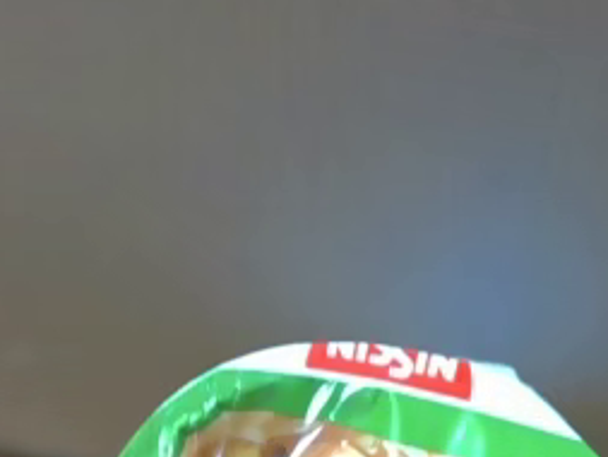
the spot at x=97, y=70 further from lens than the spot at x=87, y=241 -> no
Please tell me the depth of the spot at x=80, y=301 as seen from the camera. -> 34.2 centimetres
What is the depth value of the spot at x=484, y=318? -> 28.0 centimetres
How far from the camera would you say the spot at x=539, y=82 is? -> 21.4 centimetres
